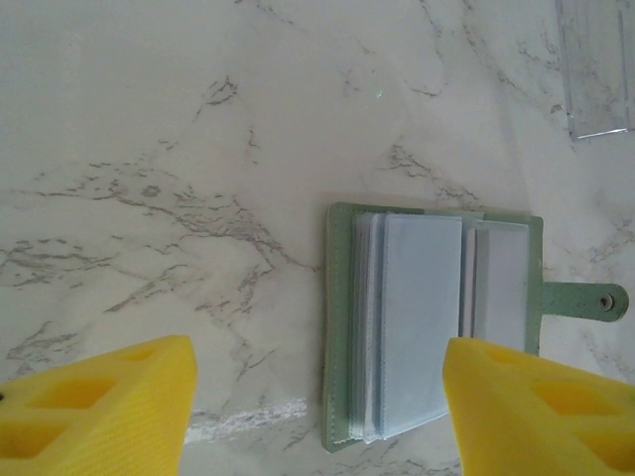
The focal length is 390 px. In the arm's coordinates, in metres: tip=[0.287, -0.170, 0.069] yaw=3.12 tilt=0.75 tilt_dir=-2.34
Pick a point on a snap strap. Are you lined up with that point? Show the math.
Snap strap: pixel (593, 300)
Spot straight below the gripper: (236, 314)
Offset right in the picture ≈ 0.209 m
Offset up in the picture ≈ -0.005 m, ignoring height (the point only appears above the landing spot because of the viewpoint)
Picture right, in the arm's axes = (cos(yaw), sin(yaw)) = (cos(3.12), sin(3.12)) = (-1.000, 0.022)
Picture up, in the arm's axes = (-sin(yaw), cos(yaw)) = (-0.022, -1.000)
Move = offset right × picture right + offset up × picture up = 0.209 × (-1.000, 0.022) + (-0.005) × (-0.022, -1.000) = (-0.209, 0.010) m
Target = tip + move = (0.287, -0.170) + (-0.209, 0.010) = (0.078, -0.160) m
Length of the move = √((-0.209)² + 0.010²) = 0.209 m
Lined up (within 0.02 m)? 0.209 ≥ 0.02, so no
